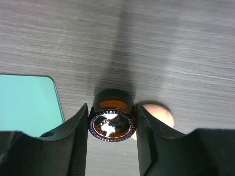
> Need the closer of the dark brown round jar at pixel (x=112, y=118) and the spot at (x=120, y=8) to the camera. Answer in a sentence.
It looks like the spot at (x=120, y=8) is nearer.
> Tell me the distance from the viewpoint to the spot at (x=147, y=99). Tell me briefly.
Estimated at 16.0 cm.
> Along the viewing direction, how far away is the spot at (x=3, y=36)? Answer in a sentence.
It's roughly 12.7 cm from the lens.
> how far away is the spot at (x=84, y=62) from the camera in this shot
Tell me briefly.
Approximately 13.7 cm.
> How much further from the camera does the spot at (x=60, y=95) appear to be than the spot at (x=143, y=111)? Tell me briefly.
Estimated 4.2 cm.
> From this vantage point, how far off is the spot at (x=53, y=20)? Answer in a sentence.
That's 11.7 cm.
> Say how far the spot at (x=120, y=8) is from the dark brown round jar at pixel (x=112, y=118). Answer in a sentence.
I get 9.1 cm.
